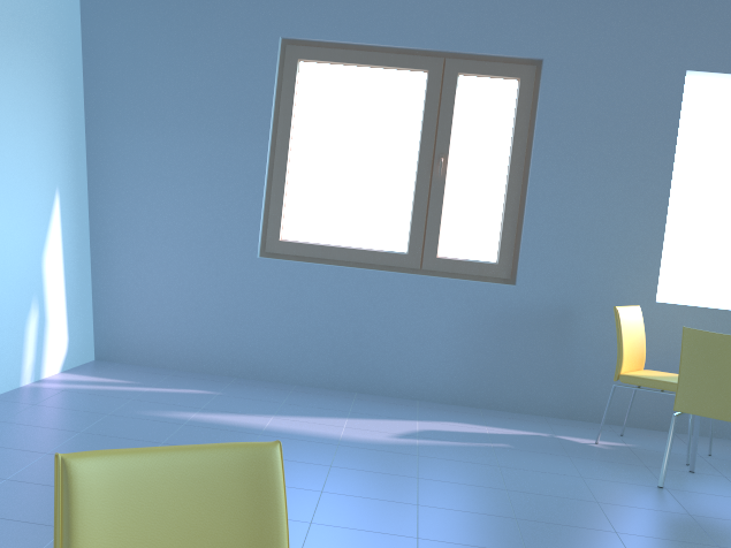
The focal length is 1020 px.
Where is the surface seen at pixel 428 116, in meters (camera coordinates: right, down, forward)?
(0.35, -0.89, 5.83)

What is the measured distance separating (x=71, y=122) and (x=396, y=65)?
6.11 ft

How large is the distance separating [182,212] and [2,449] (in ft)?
7.70

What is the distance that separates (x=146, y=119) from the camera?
586cm

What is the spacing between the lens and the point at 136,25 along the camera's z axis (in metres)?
5.83

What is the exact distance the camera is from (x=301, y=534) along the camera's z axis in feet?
10.6

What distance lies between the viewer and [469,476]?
4269mm

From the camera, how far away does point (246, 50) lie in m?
5.80

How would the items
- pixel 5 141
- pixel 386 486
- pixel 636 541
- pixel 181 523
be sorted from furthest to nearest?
pixel 5 141, pixel 386 486, pixel 636 541, pixel 181 523

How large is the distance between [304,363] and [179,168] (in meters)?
1.34

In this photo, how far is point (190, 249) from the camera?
19.3 feet

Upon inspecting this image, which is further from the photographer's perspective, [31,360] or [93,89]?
[93,89]

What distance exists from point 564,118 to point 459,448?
80.2 inches

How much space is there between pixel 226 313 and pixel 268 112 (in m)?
1.19

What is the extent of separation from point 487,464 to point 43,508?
2.05m

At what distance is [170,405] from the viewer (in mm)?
4930

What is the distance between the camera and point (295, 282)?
19.2 feet

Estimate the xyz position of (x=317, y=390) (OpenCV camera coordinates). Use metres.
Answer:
(-0.28, 0.67, 5.80)

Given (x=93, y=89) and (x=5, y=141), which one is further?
(x=93, y=89)

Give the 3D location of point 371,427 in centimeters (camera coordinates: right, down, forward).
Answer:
(3, 75, 498)

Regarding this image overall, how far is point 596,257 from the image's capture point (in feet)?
18.9

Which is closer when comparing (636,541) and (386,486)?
(636,541)

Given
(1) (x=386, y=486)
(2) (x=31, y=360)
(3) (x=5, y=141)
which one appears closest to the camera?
(1) (x=386, y=486)
